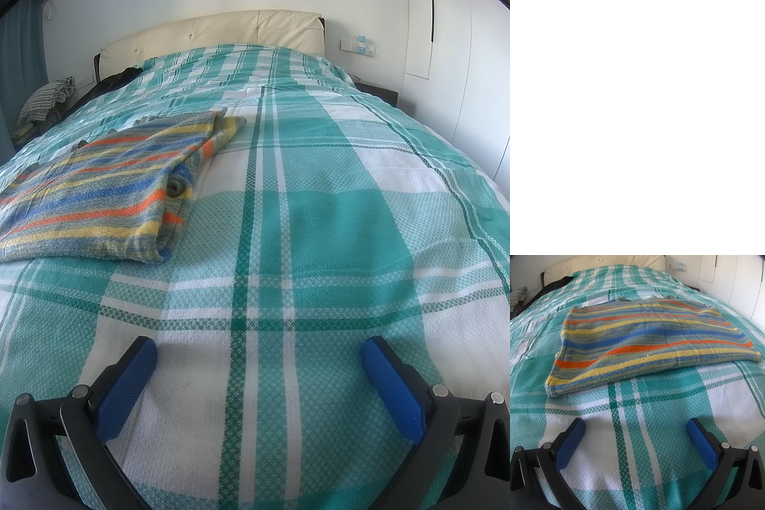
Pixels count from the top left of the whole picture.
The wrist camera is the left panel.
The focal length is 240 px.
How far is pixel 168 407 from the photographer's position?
0.077 metres

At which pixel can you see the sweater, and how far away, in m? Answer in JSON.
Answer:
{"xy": [98, 196], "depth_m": 0.160}

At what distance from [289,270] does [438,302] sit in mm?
82

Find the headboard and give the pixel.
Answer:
(216, 35)

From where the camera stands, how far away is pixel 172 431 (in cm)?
7.0

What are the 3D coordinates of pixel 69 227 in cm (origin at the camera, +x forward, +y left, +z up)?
(13.8, 13.6, 2.3)

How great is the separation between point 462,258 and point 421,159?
0.135m

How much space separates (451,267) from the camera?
0.354 feet

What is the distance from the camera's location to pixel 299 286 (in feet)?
0.364

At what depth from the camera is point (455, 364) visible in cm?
7.4

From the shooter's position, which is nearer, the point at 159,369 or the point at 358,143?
the point at 159,369

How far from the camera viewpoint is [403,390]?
0.195 feet

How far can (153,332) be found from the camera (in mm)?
100

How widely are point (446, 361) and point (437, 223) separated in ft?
0.324

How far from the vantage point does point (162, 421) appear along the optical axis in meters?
0.072

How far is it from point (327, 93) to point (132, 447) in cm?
55.8

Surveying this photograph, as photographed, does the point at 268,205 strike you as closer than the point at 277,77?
Yes

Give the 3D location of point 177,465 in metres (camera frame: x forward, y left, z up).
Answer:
(0.060, 0.029, -0.076)

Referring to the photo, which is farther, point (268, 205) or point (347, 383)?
point (268, 205)
